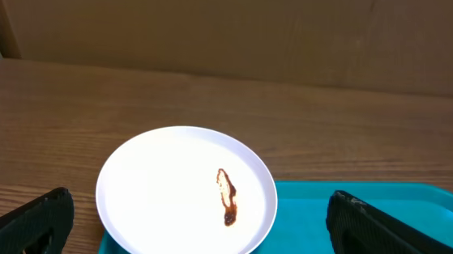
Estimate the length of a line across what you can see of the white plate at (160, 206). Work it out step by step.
Real size ≈ 18.7 cm
Opposite edges: (96, 190), (275, 190)
Size in the image = 275 - 96 = 179 px
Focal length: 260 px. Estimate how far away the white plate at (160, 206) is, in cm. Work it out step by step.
Distance from the camera = focal length × real size / size in the image = 260 × 18.7 / 179 = 27.2 cm
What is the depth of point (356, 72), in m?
0.60
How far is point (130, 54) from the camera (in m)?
0.63
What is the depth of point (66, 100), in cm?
48.9
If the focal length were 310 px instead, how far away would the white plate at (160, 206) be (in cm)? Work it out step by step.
Distance from the camera = focal length × real size / size in the image = 310 × 18.7 / 179 = 32.4 cm
